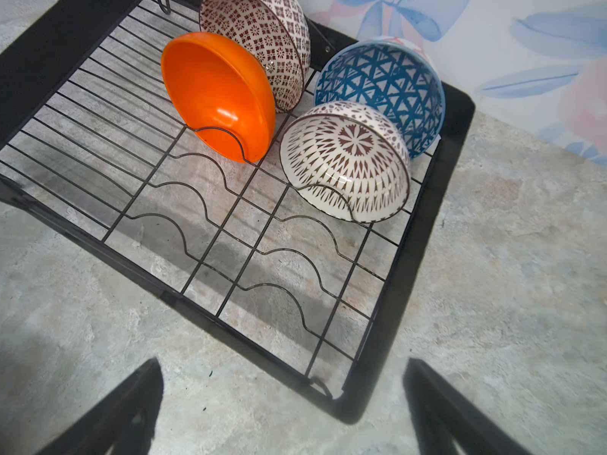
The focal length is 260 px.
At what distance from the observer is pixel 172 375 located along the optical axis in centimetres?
22.3

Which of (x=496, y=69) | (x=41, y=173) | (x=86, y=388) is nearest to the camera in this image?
(x=86, y=388)

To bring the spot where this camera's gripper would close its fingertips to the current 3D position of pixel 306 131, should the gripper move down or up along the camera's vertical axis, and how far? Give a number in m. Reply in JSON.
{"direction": "up", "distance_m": 0.133}

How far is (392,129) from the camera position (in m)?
0.182

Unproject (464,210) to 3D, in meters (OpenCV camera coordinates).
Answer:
(0.179, -0.018, 0.300)

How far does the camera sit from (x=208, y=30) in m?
0.240

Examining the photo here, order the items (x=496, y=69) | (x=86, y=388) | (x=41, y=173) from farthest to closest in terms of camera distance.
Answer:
(x=496, y=69) → (x=41, y=173) → (x=86, y=388)

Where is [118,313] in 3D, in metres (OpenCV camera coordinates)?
(-0.178, 0.078, 0.231)

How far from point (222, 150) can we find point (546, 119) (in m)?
0.377

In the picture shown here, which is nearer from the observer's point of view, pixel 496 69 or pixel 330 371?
pixel 330 371

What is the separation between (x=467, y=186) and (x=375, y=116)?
192 millimetres

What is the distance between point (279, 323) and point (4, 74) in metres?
0.340

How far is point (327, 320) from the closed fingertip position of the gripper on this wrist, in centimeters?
16.2

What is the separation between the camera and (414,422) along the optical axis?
0.090 meters

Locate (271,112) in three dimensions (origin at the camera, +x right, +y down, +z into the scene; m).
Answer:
(-0.028, -0.091, 0.214)

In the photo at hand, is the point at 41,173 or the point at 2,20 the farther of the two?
the point at 2,20

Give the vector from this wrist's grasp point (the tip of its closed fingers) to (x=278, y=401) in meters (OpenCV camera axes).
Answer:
(-0.015, 0.097, 0.135)

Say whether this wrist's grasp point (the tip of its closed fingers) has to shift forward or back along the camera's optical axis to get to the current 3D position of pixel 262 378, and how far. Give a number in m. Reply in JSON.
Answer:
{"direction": "forward", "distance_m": 0.138}

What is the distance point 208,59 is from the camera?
0.707ft

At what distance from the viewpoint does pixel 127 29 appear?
12.19 inches

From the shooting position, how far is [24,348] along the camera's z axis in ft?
0.703

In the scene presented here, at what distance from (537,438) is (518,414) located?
22 mm

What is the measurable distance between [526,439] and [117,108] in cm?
51.2

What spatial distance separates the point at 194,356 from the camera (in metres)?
0.230

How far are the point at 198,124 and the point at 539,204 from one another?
1.273 feet

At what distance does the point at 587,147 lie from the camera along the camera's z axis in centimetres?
32.8

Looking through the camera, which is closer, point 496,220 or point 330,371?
point 330,371
